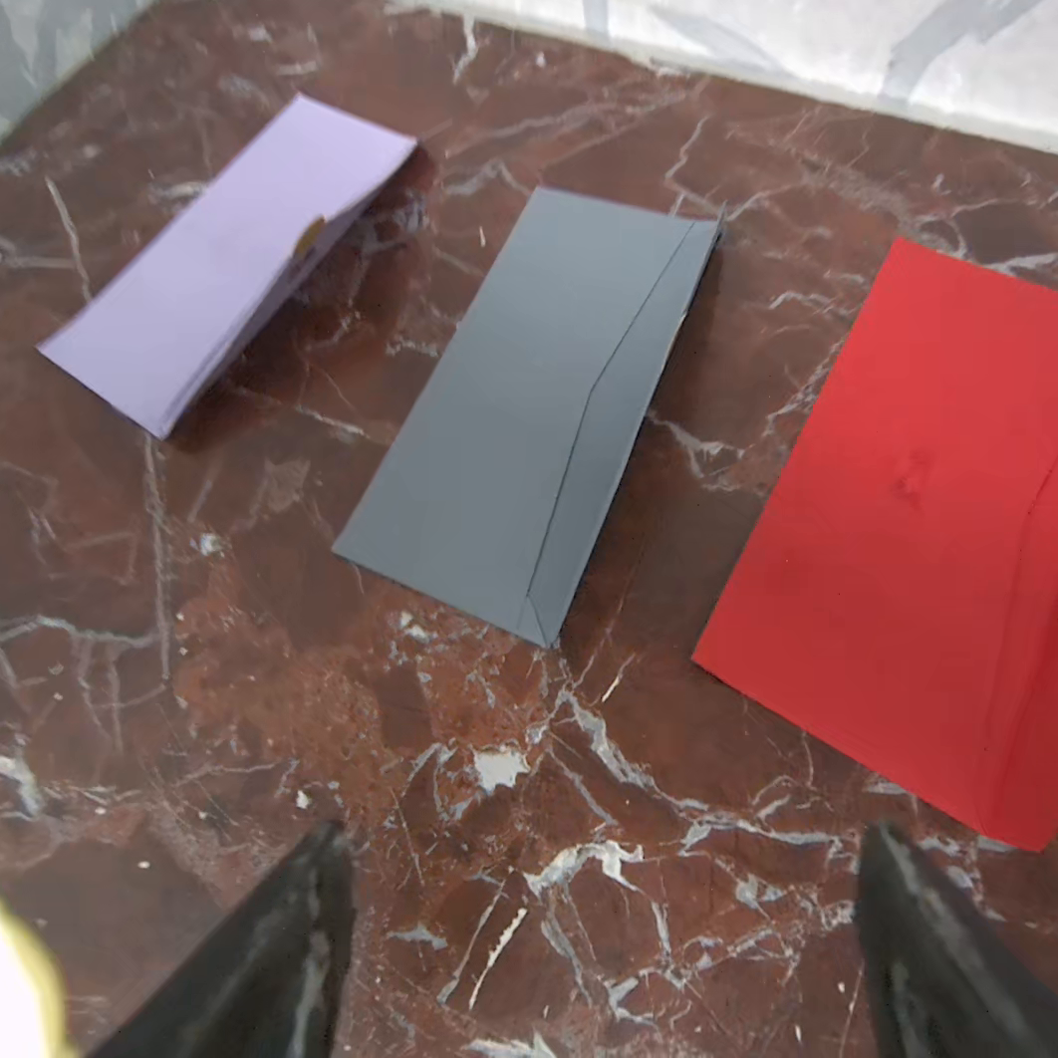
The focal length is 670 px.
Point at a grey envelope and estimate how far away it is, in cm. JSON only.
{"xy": [478, 516], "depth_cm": 30.2}
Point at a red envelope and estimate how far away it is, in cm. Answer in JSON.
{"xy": [1010, 537], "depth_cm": 26.6}
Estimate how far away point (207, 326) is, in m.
0.373
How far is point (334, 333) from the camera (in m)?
0.362
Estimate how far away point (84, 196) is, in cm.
44.2
